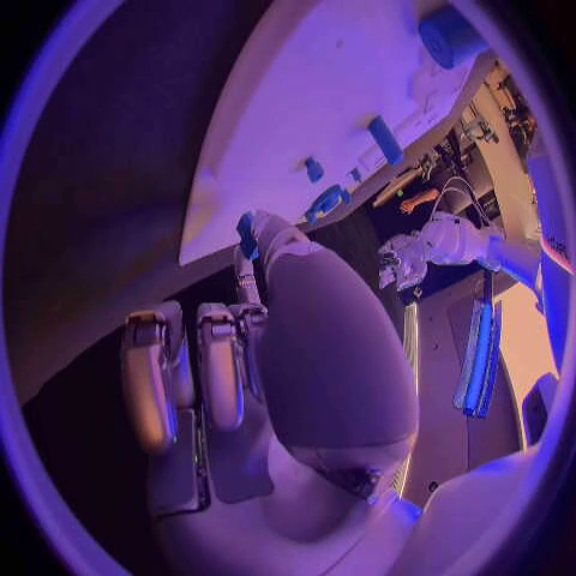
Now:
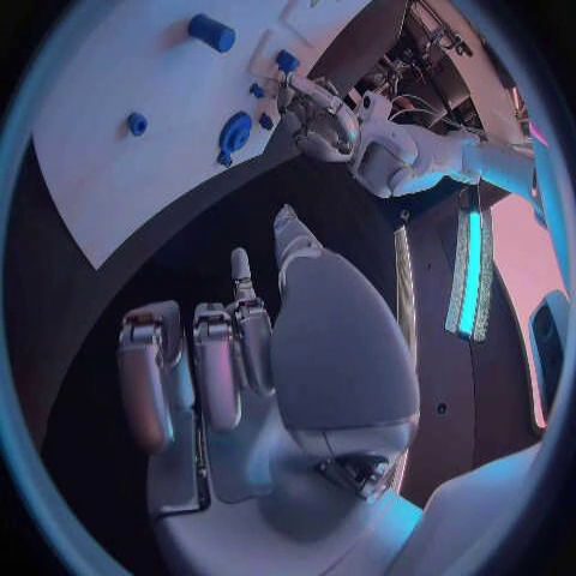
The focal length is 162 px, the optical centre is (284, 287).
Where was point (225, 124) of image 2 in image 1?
[325, 189]
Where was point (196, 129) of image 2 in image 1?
[313, 187]
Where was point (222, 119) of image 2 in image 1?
[327, 186]
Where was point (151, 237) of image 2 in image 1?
[227, 256]
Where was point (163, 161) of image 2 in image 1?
[284, 201]
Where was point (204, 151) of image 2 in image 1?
[303, 205]
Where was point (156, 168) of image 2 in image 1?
[277, 204]
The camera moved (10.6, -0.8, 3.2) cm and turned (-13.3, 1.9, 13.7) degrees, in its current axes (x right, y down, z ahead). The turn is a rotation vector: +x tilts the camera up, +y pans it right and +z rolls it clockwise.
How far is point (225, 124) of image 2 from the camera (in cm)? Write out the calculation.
In image 1: (325, 189)
Lens distortion: too large to triangulate
Depth by eye: about 17.6 cm
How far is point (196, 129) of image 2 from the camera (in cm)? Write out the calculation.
In image 1: (313, 187)
Lens distortion: too large to triangulate
Depth by eye: about 14.0 cm
